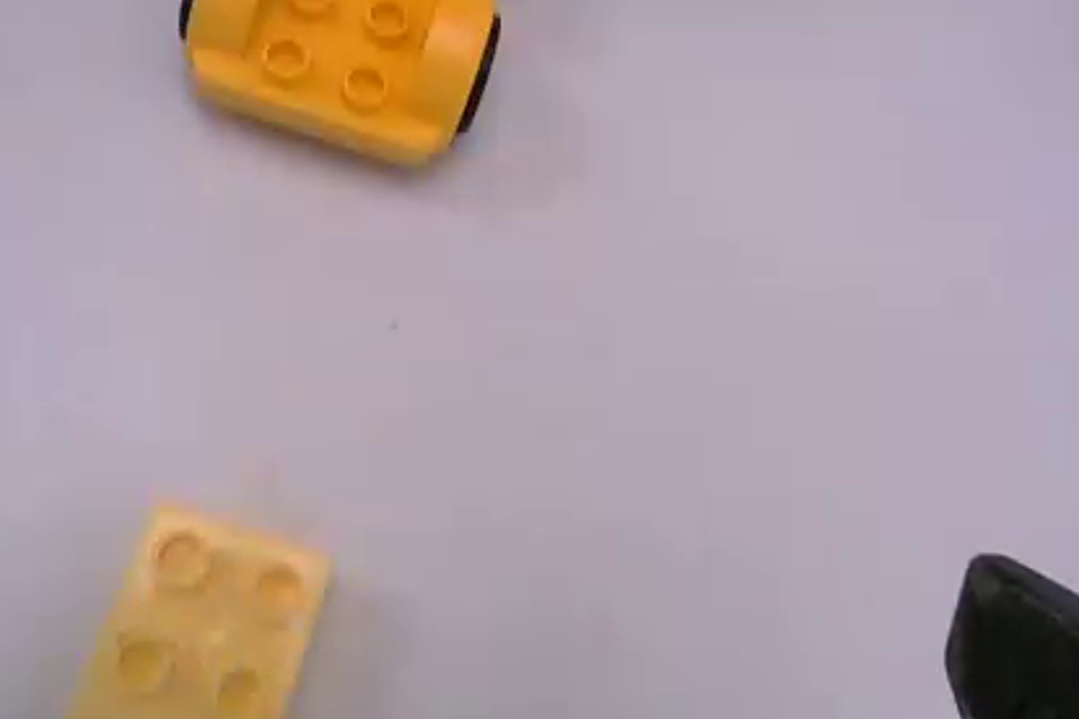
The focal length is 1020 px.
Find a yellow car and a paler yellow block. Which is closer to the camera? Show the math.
Yellow car: at (335, 16), depth ≈ 20.0 cm
Paler yellow block: at (185, 689), depth ≈ 15.5 cm
Comparison: 15.5 < 20.0
Closer: paler yellow block
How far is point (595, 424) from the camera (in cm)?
20.7
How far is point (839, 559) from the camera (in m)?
0.209
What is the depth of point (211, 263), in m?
0.200
